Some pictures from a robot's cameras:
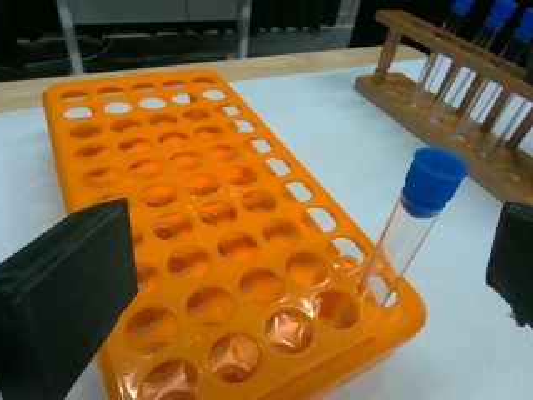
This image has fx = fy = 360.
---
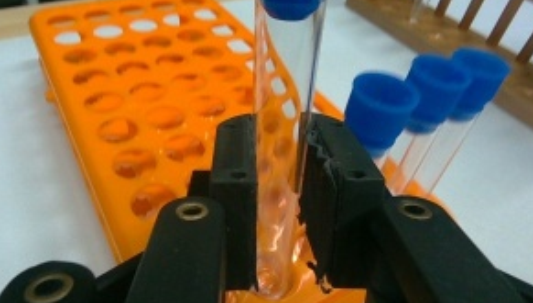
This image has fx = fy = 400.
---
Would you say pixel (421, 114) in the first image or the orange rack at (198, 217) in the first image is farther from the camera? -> Pixel (421, 114) in the first image.
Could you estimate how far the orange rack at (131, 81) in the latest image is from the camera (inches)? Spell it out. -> Eight inches.
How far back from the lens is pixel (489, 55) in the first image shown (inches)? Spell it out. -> Twelve inches.
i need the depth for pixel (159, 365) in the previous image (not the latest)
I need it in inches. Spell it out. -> Five inches.
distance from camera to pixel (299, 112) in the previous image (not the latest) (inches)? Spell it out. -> Fourteen inches.
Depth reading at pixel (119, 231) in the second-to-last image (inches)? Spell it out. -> Three inches.
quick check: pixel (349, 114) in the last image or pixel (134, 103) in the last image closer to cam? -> Pixel (349, 114) in the last image.
